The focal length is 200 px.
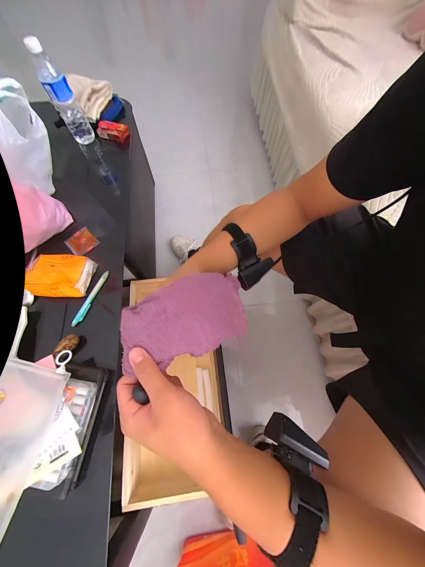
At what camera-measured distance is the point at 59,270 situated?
0.437 meters

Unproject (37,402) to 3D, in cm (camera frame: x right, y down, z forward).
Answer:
(-28.3, 19.1, 32.2)

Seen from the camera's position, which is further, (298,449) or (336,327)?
(336,327)

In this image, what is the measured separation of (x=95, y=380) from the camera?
1.276ft

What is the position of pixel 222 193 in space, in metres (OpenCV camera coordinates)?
(0.053, -0.464, 1.028)

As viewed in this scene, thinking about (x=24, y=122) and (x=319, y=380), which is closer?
(x=24, y=122)

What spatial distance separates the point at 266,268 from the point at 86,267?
40.0 centimetres

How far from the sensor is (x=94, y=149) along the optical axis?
66.5cm

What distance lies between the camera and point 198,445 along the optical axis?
0.180 meters

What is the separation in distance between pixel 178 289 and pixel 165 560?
34.10 inches

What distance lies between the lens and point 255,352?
81.9cm

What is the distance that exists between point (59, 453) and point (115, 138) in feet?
2.615

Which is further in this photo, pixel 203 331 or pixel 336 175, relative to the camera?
pixel 336 175

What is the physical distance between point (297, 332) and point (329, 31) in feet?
3.655

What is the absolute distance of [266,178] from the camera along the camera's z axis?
1.036m

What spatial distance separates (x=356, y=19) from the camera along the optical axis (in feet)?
2.339

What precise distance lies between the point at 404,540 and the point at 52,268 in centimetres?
63.5

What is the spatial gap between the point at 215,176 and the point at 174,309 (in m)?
1.007

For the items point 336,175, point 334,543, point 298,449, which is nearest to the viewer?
point 334,543

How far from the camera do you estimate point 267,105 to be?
101.7 cm

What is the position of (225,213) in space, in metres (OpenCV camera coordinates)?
(0.063, -0.355, 1.005)

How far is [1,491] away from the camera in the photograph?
0.266 meters

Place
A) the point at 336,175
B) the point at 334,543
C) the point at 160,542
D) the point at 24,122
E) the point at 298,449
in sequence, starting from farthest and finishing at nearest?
1. the point at 160,542
2. the point at 24,122
3. the point at 336,175
4. the point at 298,449
5. the point at 334,543
